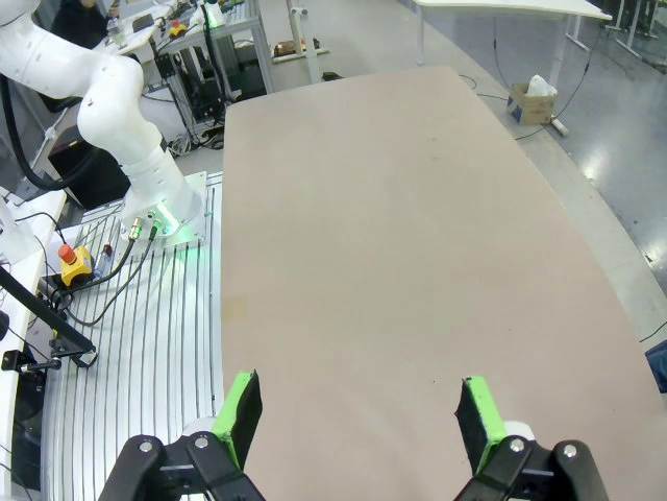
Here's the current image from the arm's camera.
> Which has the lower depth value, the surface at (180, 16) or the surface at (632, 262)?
the surface at (632, 262)
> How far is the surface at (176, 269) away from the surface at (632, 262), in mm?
1940 millimetres
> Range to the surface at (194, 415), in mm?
587 millimetres
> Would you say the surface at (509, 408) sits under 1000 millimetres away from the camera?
yes
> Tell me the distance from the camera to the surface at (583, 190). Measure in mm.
1730 millimetres
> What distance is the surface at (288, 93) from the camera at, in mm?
877 millimetres
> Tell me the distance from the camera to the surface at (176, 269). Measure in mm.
777 millimetres
